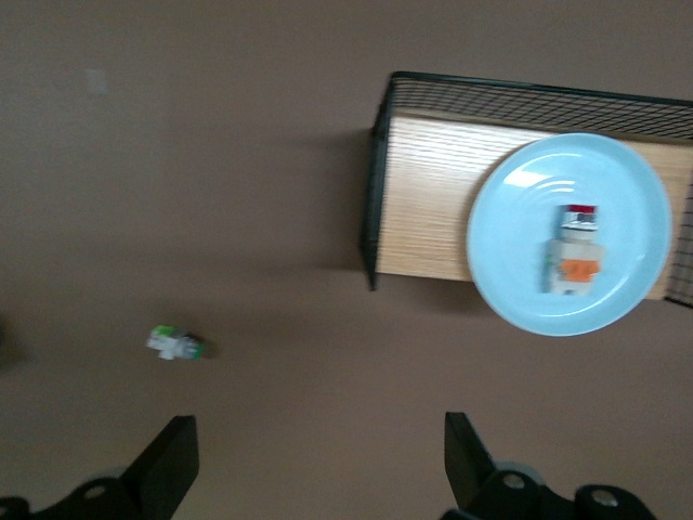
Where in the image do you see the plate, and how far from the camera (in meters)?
[509, 234], 0.385 meters

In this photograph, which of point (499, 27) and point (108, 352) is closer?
point (499, 27)

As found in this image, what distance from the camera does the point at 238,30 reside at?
0.51 meters

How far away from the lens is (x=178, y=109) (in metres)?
0.53

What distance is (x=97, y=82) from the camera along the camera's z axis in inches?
20.46

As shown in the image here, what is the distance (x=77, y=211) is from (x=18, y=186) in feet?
0.26

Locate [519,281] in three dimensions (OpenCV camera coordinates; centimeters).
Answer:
(15.9, 1.5, 39.2)

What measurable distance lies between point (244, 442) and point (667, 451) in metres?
0.62

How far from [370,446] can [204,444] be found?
0.802 ft

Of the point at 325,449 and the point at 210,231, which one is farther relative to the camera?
the point at 325,449

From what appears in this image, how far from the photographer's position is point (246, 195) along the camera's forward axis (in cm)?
54.6

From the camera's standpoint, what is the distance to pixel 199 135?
1.746 ft

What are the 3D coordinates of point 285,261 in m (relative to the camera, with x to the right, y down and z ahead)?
(-0.086, -0.004, 0.562)

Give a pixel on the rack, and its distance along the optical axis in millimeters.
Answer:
(423,195), 390 millimeters

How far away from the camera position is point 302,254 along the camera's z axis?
1.839 feet

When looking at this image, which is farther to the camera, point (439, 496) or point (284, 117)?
point (439, 496)

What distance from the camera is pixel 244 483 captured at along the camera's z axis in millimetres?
623

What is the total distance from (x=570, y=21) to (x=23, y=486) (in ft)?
3.25

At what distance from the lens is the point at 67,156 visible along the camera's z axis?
536 millimetres
